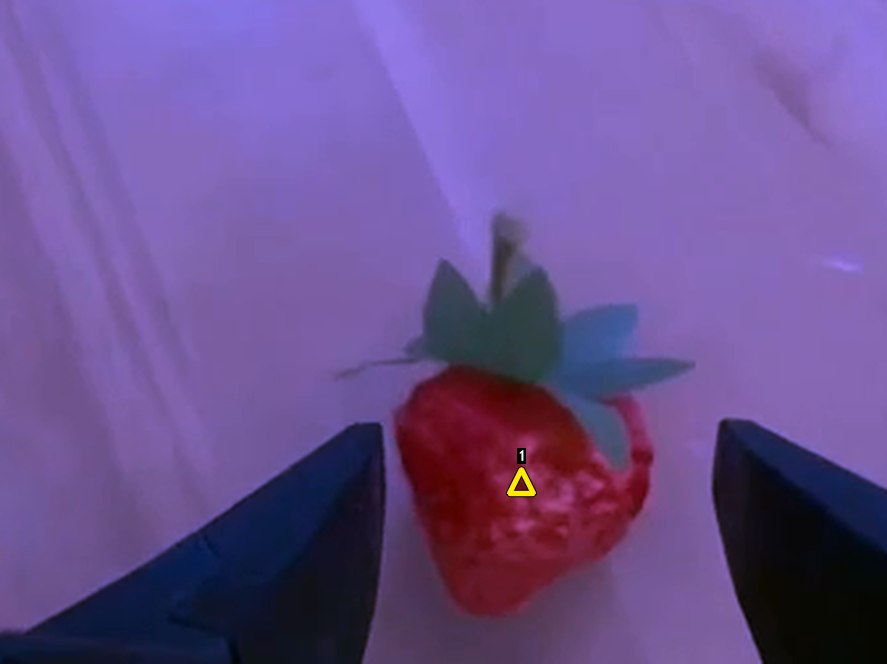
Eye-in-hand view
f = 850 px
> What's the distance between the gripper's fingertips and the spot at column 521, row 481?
1.2 cm
